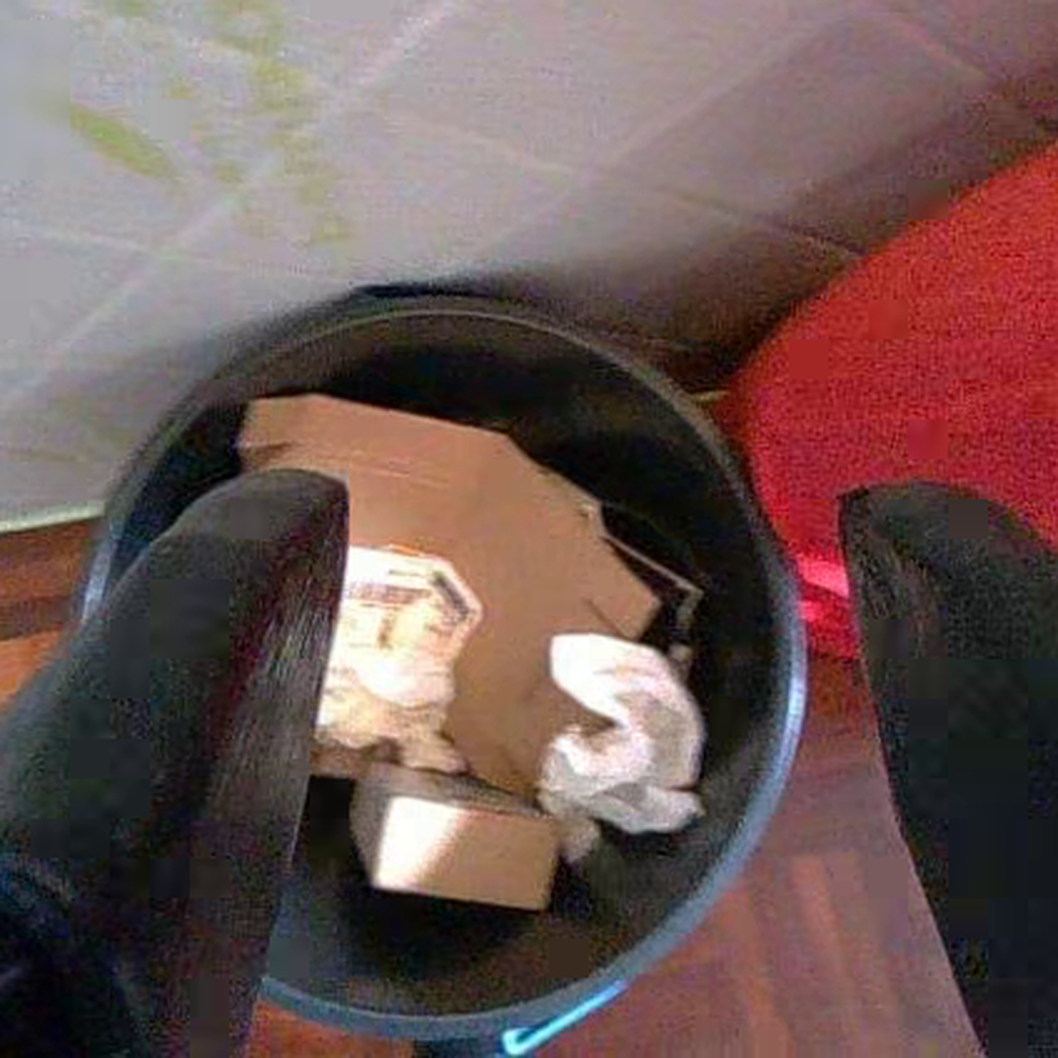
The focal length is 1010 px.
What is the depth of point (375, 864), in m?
0.45
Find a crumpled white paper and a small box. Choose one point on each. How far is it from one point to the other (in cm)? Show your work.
Crumpled white paper: at (622, 739), depth ≈ 45.0 cm
Small box: at (462, 842), depth ≈ 45.7 cm
Difference across the image ≈ 8.7 cm
Depth difference = 45.7 - 45.0 = 0.7 cm
Distance = √(difference across the image² + depth difference²) = √(8.7² + 0.7²) = 8.7 cm
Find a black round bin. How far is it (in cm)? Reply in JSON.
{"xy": [757, 612], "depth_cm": 43.2}
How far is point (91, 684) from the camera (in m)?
0.06
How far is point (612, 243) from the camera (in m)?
0.44
